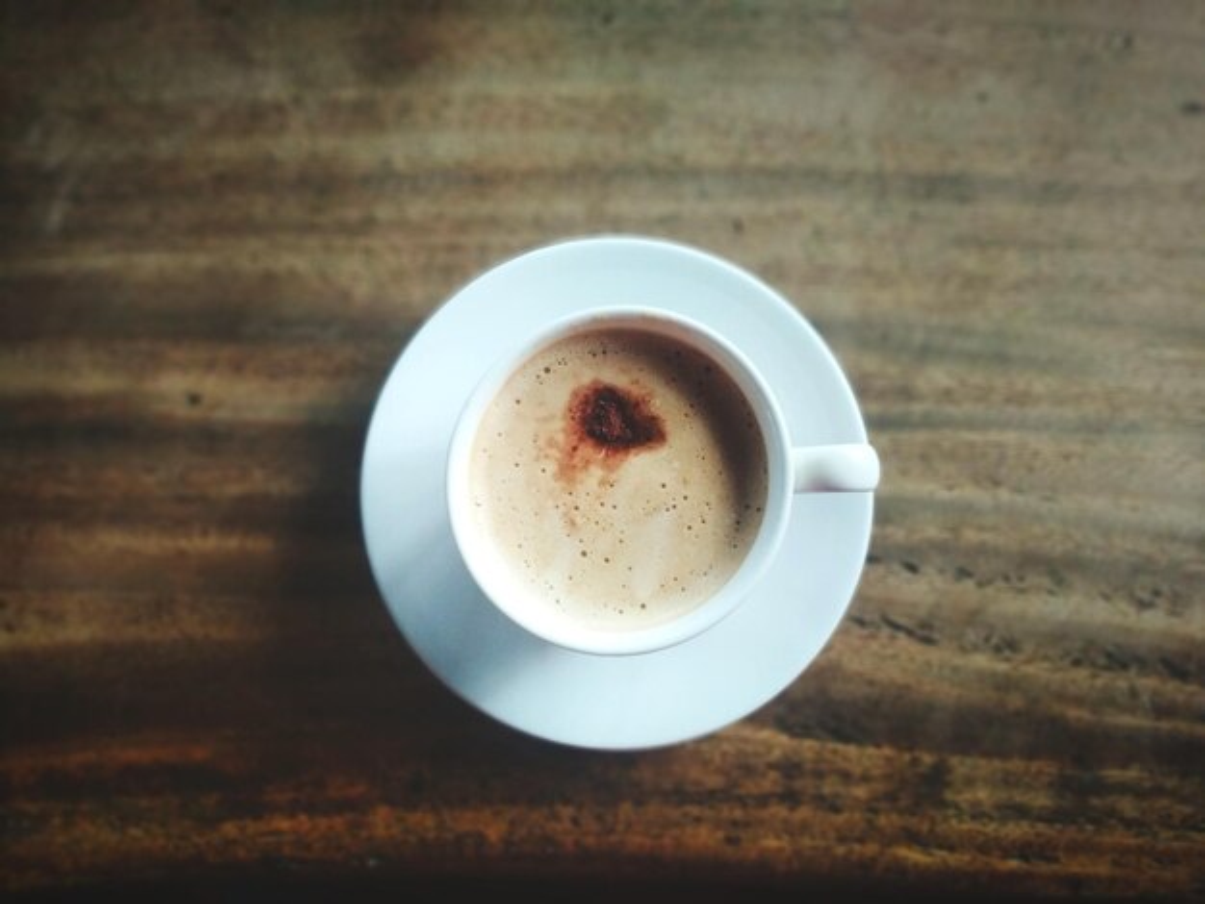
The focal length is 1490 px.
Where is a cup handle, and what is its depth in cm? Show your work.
Pixel: (836, 468)
Edge pixels: (792, 468), (878, 468)
Size in the image = 878 − 792 = 86 px
Actual size ≈ 2.3 cm
Distance from the camera = focal length × actual size / size in the image = 1490 × 2.3 / 86 = 39.8 cm
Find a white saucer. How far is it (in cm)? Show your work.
Pixel: (538, 664)
Edge pixels: (503, 264), (699, 733)
Size in the image = √((699 − 503)² + (733 − 264)²) = 508 px
Actual size ≈ 14.6 cm
Distance from the camera = focal length × actual size / size in the image = 1490 × 14.6 / 508 = 42.8 cm
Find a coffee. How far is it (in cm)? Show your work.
Pixel: (620, 477)
Edge pixels: (563, 339), (674, 616)
Size in the image = √((674 − 563)² + (616 − 339)²) = 298 px
Actual size ≈ 8.3 cm
Distance from the camera = focal length × actual size / size in the image = 1490 × 8.3 / 298 = 41.5 cm
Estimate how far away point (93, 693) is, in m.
0.474
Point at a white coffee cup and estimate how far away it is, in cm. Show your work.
Pixel: (763, 545)
Edge pixels: (455, 537), (867, 445)
Size in the image = √((867 − 455)² + (537 − 445)²) = 422 px
Actual size ≈ 11.1 cm
Distance from the camera = focal length × actual size / size in the image = 1490 × 11.1 / 422 = 39.2 cm
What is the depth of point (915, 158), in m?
0.478
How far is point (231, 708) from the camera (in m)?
0.472
